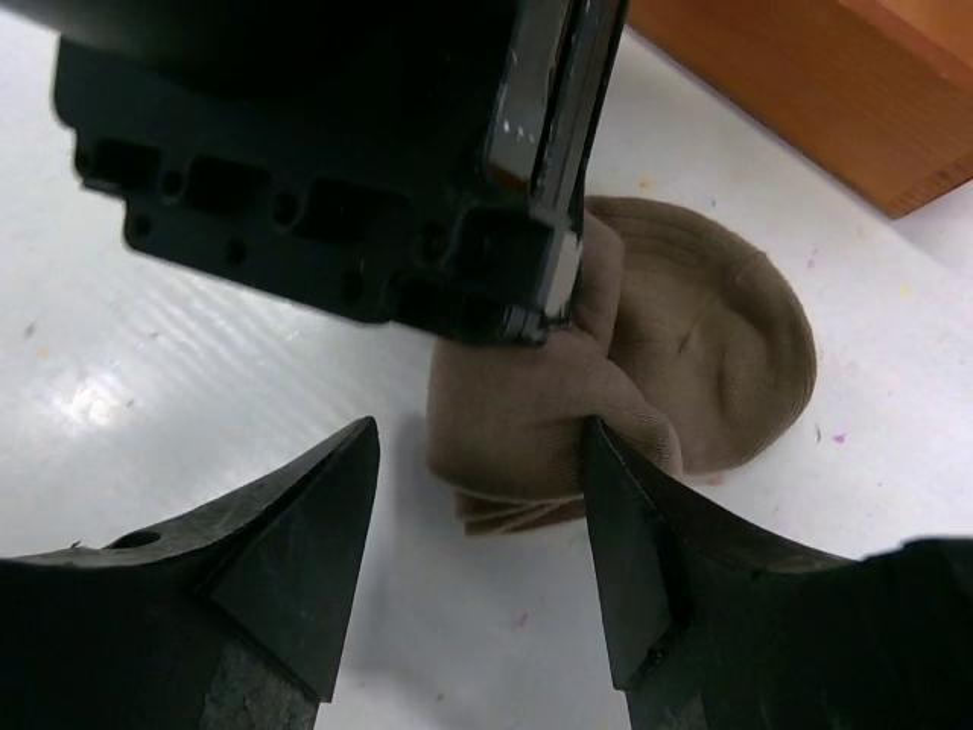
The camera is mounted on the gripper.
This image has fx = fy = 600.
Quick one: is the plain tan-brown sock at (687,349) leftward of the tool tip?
nope
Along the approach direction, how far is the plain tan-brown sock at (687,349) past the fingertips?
approximately 0.028 metres
